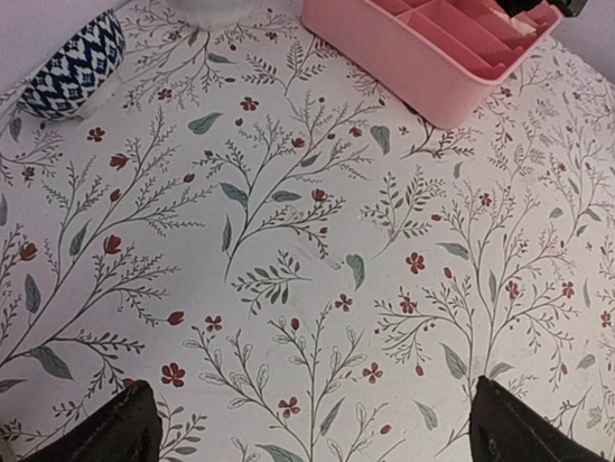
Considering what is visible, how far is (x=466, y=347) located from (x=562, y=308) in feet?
0.389

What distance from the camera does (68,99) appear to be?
0.240 meters

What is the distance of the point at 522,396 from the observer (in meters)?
0.258

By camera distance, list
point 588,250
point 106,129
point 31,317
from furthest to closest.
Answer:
point 588,250
point 106,129
point 31,317

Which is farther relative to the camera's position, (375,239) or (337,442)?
(375,239)

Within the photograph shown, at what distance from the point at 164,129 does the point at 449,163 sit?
10.34 inches

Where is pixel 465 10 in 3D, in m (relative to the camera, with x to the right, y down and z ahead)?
(0.185, -0.257, 0.370)

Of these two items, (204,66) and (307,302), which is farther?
(204,66)

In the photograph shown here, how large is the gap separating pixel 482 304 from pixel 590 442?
0.182 metres

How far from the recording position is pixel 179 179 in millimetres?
290

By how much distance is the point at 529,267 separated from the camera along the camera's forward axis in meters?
0.309

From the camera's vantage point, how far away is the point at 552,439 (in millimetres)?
60

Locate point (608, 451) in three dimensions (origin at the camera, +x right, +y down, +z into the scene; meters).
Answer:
(0.283, 0.214, 0.243)

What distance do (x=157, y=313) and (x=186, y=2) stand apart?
10.86 inches

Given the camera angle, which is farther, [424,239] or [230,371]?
[424,239]

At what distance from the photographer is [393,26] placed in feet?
0.980

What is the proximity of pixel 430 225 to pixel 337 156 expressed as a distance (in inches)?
3.89

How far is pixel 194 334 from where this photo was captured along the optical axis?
0.245 metres

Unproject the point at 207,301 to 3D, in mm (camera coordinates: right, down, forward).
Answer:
(-69, 49, 256)

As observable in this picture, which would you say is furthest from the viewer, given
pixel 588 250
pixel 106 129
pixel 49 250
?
pixel 588 250

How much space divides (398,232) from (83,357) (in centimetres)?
25.5

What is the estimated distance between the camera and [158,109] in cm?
31.4

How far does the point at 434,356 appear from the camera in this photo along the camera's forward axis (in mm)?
264
